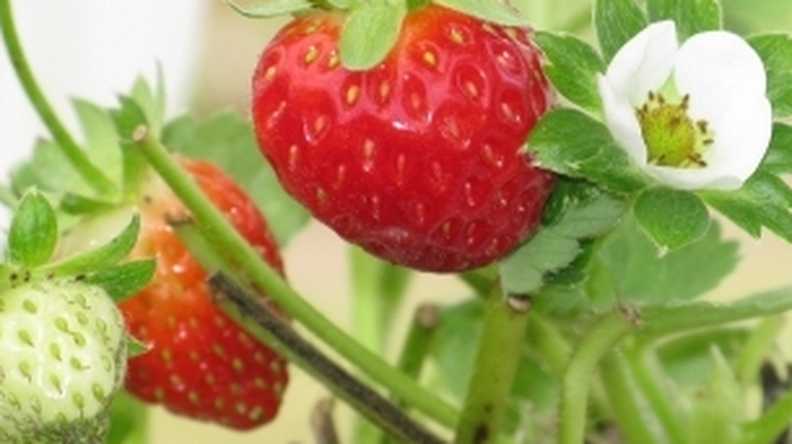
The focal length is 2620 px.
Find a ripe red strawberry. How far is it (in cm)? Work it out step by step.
Position in the image: (408, 136)
Edges: (253, 84), (551, 183)
Apparent size = √((551 − 253)² + (183 − 84)²) = 314 px
Physical size ≈ 3.2 cm
Depth = focal length × physical size ÷ apparent size = 2620 × 3.2 ÷ 314 = 26.7 cm
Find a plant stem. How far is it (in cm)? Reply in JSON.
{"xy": [479, 442], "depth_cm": 30.0}
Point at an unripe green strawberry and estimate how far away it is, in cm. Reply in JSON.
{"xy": [37, 370], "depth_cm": 25.8}
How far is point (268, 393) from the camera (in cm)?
32.1
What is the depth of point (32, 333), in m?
0.259
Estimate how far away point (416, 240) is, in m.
0.269
